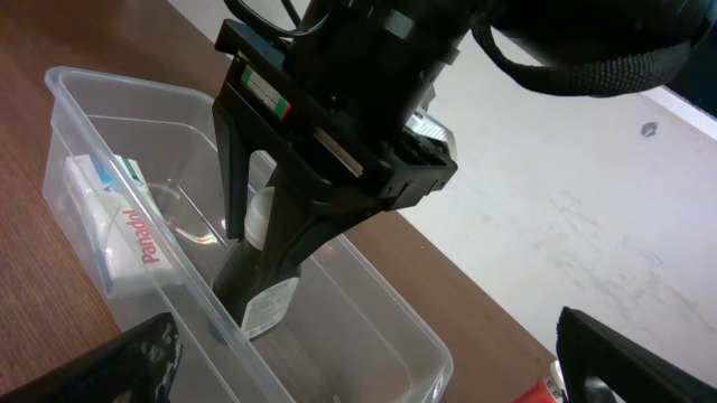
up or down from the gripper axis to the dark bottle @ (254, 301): down
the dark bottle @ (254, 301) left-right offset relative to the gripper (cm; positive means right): -5.3
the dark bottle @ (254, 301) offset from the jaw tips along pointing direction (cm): 7.8
